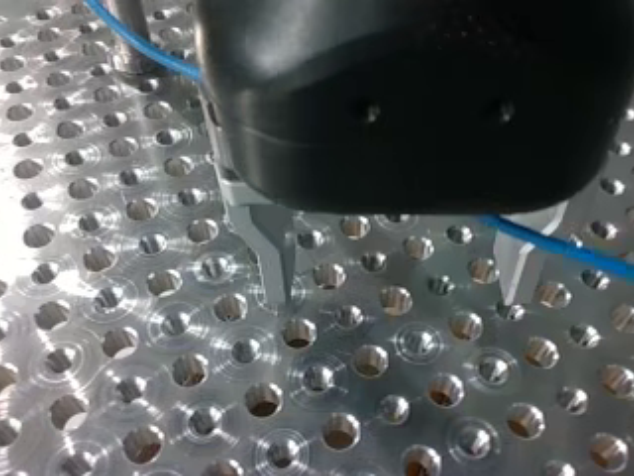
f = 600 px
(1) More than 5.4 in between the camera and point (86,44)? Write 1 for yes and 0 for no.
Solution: 1
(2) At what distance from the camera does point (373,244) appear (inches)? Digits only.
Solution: 7.0
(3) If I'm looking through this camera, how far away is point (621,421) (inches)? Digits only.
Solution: 5.6
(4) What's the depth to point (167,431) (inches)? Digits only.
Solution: 5.6
